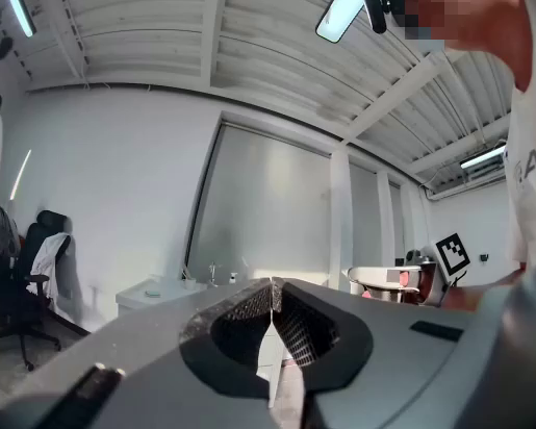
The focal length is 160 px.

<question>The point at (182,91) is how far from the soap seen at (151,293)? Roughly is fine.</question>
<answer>Approximately 2.0 m.</answer>
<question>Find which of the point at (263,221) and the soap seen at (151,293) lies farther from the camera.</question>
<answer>The point at (263,221).</answer>
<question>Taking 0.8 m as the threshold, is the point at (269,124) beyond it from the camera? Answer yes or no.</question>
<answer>Yes.</answer>
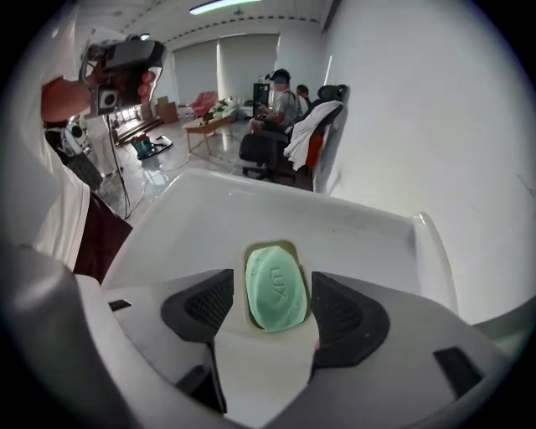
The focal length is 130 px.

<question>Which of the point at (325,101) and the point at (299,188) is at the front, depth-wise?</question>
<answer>The point at (325,101).</answer>
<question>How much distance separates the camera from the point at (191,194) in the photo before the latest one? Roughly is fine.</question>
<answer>Approximately 1.3 m.</answer>
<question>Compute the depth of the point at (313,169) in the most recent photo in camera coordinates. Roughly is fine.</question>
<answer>Approximately 1.5 m.</answer>
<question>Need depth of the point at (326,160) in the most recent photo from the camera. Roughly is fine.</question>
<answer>Approximately 1.0 m.</answer>
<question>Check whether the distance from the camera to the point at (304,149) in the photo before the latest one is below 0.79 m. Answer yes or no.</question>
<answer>No.</answer>
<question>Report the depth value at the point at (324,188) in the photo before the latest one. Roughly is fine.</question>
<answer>Approximately 1.9 m.</answer>
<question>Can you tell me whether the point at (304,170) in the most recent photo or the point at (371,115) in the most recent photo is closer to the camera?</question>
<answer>The point at (371,115) in the most recent photo.</answer>
